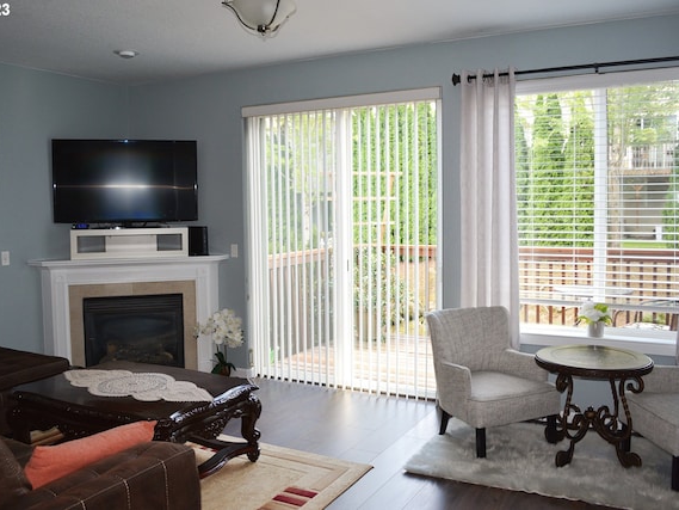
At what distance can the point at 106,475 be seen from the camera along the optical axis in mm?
2144

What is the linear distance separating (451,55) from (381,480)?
3.01 metres

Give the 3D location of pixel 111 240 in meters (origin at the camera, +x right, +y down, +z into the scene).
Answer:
(-1.97, -0.12, 5.72)

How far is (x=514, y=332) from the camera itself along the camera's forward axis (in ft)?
15.0

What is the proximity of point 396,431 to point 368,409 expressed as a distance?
1.75 feet

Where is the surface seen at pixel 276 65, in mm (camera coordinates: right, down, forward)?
(-534, -1601, 5592)

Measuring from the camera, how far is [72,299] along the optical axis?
5.53 metres

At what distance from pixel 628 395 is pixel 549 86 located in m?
2.11

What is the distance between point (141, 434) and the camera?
246cm

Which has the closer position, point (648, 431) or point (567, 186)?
point (648, 431)

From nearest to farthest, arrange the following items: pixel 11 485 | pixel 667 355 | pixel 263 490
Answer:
pixel 11 485
pixel 263 490
pixel 667 355

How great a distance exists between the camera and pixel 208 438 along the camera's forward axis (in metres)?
3.56

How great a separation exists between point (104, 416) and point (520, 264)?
2995 mm

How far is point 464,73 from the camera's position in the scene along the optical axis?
15.3 ft

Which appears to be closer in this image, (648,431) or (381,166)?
(648,431)

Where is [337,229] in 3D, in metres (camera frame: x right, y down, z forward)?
(-0.02, -0.20, 5.39)

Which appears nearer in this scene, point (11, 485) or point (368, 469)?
point (11, 485)

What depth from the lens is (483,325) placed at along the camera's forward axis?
14.6 ft

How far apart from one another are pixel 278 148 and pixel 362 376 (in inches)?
80.5

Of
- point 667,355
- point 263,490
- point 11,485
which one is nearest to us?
point 11,485

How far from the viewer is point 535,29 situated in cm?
453

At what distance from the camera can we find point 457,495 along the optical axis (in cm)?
343

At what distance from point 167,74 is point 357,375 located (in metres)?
3.14
